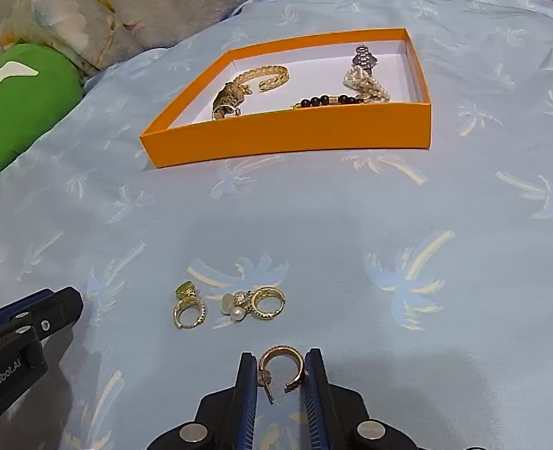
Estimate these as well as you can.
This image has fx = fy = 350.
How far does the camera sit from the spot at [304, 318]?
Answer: 14.0 cm, roughly.
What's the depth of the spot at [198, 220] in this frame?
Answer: The spot at [198, 220] sits about 20.6 cm away.
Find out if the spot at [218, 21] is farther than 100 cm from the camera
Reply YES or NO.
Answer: NO
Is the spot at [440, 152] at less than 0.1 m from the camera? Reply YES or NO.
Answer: NO
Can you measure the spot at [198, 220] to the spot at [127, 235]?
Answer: Close to 5.3 cm.
